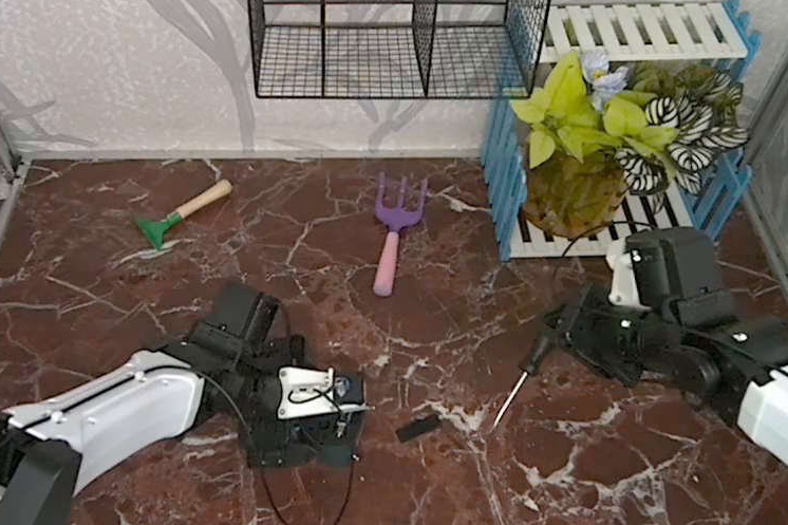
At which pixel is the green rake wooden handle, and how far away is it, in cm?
(153, 230), 113.3 cm
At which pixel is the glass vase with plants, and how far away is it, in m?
(602, 136), 0.922 m
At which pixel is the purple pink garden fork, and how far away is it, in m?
(397, 217), 1.155 m
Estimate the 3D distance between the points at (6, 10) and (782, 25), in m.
1.08
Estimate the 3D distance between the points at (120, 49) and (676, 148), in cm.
75.4
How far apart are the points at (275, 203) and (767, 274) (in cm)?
71.2
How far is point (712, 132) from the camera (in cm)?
90.6
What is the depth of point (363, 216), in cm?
116.0
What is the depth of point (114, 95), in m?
1.18
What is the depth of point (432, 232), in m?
1.14
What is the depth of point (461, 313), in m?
1.05
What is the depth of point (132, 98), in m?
1.19
